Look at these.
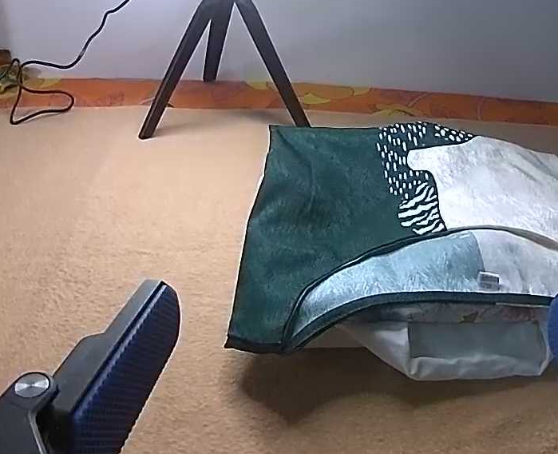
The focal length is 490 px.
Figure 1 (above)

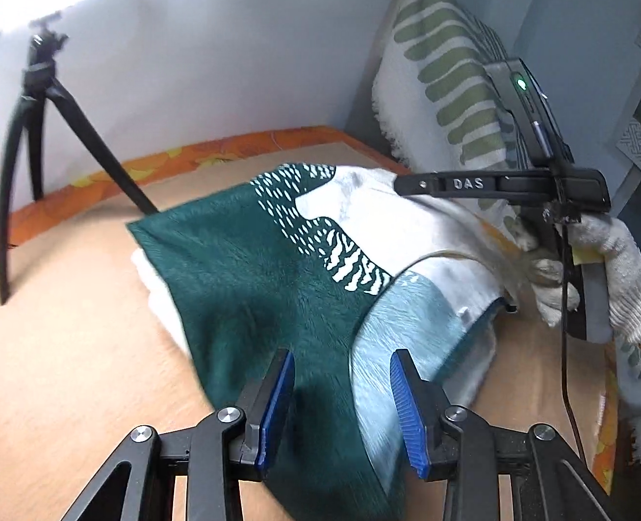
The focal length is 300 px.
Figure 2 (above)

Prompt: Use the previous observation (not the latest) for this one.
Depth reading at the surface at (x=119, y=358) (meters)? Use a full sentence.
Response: The depth of the surface at (x=119, y=358) is 0.080 meters.

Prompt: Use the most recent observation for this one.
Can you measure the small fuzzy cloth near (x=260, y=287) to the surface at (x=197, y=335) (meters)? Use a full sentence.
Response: The real-world distance between the small fuzzy cloth near (x=260, y=287) and the surface at (x=197, y=335) is approximately 0.045 meters.

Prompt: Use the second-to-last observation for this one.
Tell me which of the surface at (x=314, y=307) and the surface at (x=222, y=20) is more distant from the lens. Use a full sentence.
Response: Looking at the surface at (x=314, y=307) and the surface at (x=222, y=20), the one further back is the surface at (x=222, y=20).

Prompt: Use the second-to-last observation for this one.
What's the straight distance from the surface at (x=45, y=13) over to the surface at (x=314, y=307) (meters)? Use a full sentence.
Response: A straight line from the surface at (x=45, y=13) to the surface at (x=314, y=307) would be 0.519 meters long.

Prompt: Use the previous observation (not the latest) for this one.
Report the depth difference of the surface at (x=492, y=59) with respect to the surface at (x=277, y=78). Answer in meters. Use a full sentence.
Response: The surface at (x=492, y=59) is farther from the camera than the surface at (x=277, y=78) by 0.089 meters.

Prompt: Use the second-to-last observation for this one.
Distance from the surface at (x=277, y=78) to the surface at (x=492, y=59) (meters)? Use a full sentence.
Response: A string stretched from the surface at (x=492, y=59) to the surface at (x=277, y=78) would measure 0.293 meters.

